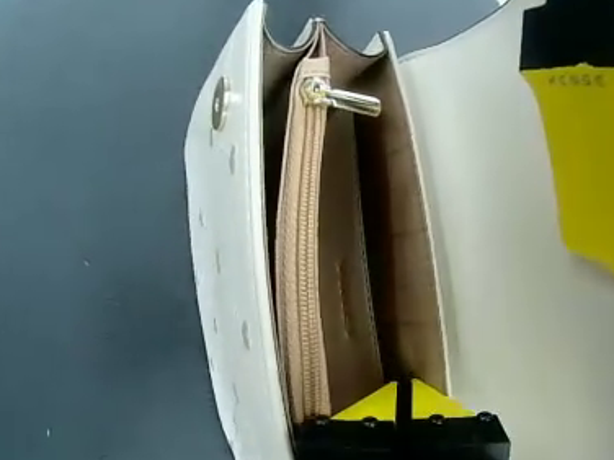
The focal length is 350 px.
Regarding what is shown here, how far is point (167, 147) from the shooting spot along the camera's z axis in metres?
0.20

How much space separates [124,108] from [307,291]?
7.48 inches

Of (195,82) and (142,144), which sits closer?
(142,144)

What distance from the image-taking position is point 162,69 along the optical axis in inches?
8.33

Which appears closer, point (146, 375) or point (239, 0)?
point (146, 375)

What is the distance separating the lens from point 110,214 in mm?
180

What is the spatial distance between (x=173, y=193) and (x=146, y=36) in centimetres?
13.2

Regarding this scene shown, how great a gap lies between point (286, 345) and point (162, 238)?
12.9 centimetres

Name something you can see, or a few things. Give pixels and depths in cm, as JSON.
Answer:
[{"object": "zipped pocket", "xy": [304, 271], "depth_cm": 9.1}]

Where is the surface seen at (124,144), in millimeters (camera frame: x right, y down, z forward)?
(-118, -54, 192)

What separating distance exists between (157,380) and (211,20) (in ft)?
0.83

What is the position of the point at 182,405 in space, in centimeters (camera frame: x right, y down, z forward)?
(-7.6, 9.3, 16.6)

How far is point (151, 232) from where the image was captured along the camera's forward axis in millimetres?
186

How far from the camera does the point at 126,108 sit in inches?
7.77

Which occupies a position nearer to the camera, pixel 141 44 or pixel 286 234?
pixel 286 234

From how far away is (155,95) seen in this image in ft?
0.68

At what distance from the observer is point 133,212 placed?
0.18m

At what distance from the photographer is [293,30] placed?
0.842 feet
